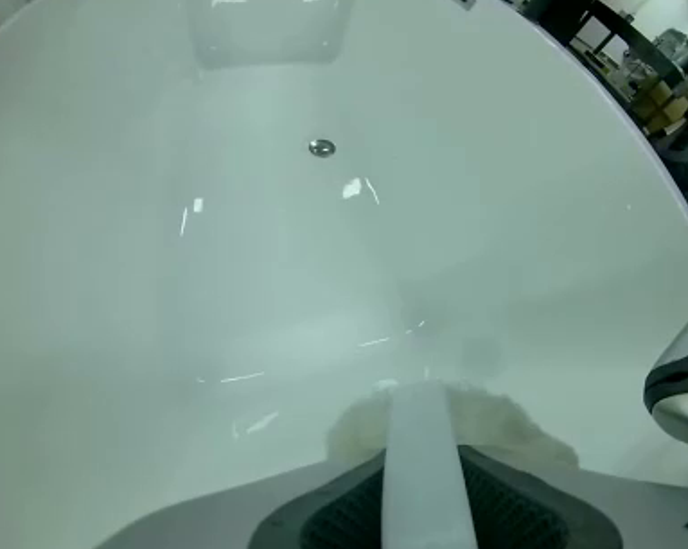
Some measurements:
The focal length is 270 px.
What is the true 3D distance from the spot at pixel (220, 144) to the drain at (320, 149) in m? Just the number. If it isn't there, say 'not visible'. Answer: 0.236
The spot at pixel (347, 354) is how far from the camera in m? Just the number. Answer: 0.453
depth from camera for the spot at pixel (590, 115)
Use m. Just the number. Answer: 0.218
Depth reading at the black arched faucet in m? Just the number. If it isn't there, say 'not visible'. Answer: not visible
